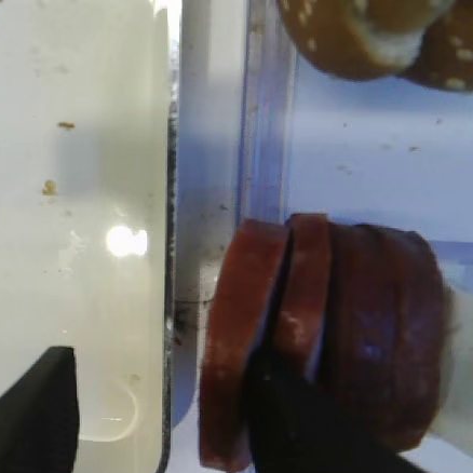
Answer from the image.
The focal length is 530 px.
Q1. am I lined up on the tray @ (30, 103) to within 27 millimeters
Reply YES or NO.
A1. NO

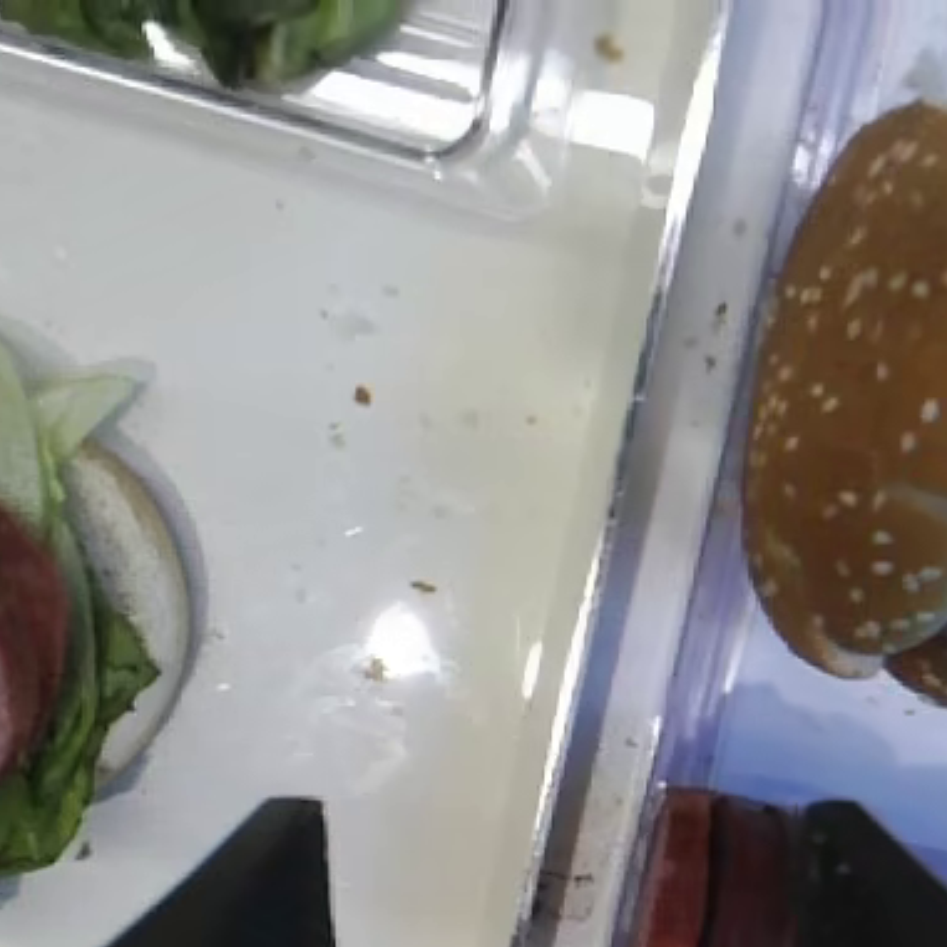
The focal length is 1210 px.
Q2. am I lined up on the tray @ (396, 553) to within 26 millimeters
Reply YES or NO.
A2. NO

